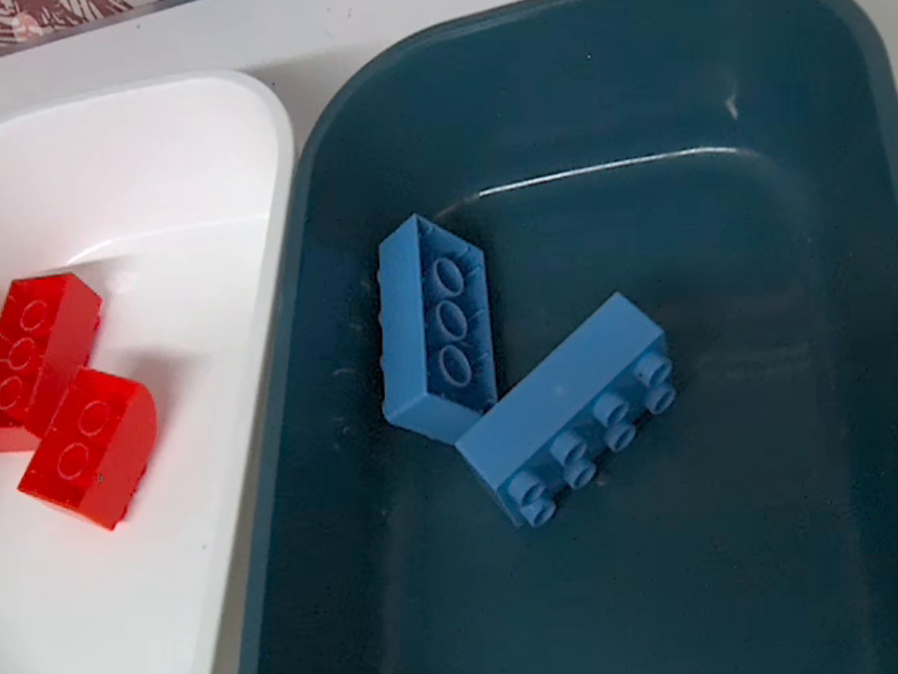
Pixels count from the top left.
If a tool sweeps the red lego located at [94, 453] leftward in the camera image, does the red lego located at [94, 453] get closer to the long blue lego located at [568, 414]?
No
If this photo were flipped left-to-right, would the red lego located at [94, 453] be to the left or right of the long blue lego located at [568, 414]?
Right
